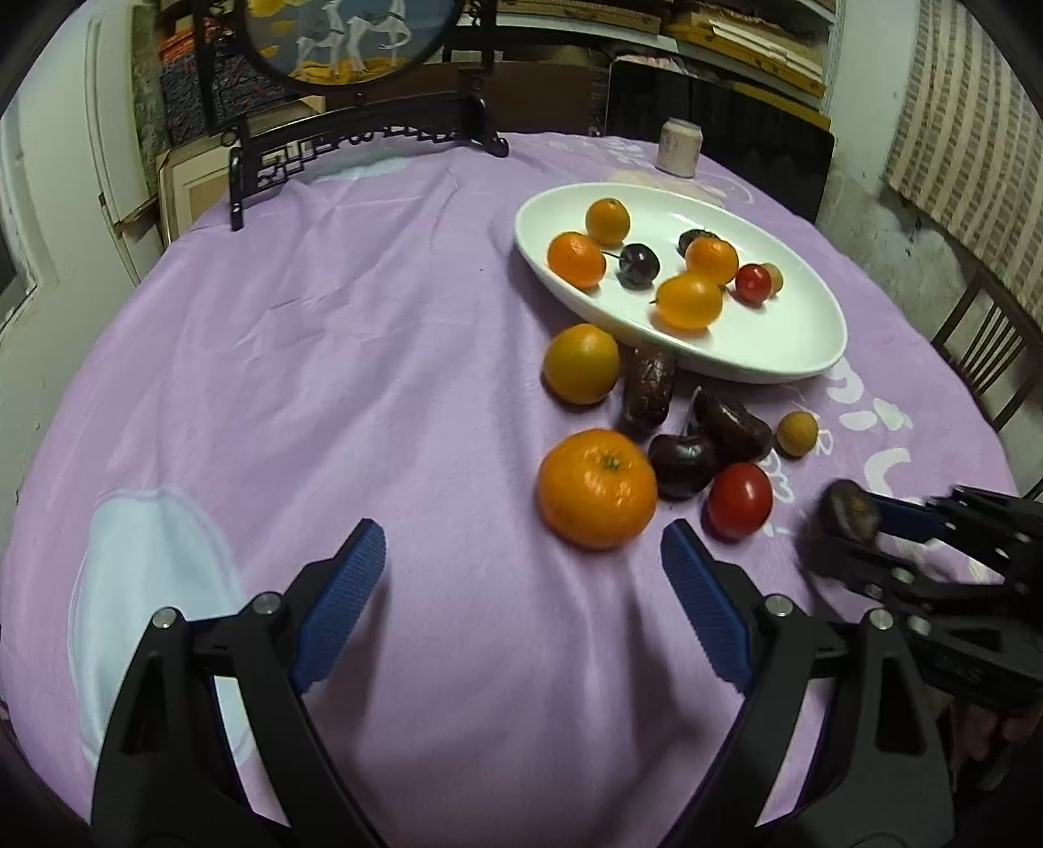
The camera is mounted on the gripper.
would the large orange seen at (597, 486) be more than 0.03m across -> Yep.
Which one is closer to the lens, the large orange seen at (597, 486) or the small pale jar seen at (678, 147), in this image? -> The large orange.
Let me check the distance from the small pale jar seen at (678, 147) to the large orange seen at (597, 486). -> About 0.585m.
